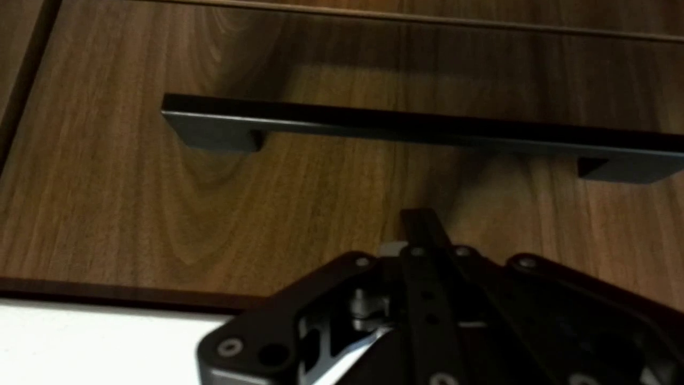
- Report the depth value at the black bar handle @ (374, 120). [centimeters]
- 15.3 cm
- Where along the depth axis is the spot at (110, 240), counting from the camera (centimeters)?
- 17.3 cm
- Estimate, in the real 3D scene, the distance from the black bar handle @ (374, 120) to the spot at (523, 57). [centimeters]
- 10.8 cm
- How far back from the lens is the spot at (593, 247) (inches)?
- 7.0 in
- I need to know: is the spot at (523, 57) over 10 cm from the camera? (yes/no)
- Yes
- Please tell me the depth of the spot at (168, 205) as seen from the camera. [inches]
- 7.0 in
